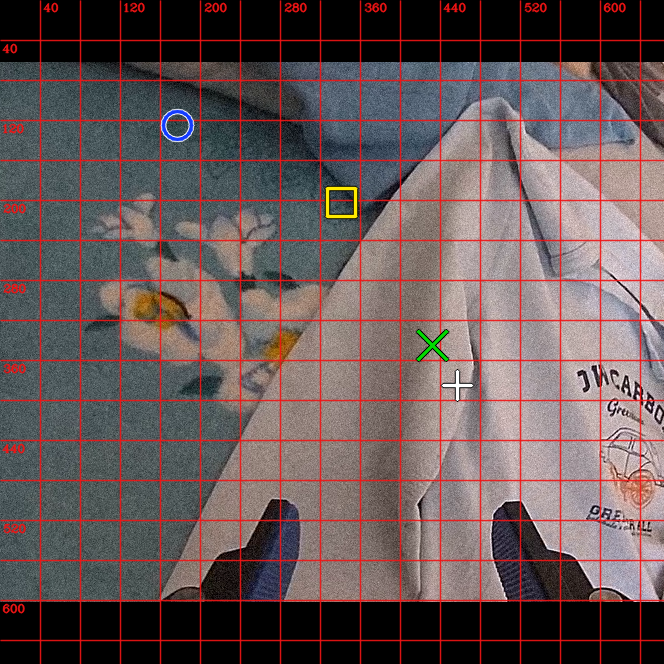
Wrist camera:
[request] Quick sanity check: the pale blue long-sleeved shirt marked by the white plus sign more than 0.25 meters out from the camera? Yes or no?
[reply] no
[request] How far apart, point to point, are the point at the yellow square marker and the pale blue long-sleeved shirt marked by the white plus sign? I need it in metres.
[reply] 0.117 meters
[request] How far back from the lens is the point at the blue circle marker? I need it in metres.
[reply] 0.230 meters
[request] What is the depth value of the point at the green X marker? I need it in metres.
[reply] 0.198 meters
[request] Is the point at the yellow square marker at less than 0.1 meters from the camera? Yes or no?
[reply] no
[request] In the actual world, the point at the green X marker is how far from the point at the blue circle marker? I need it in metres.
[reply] 0.180 meters
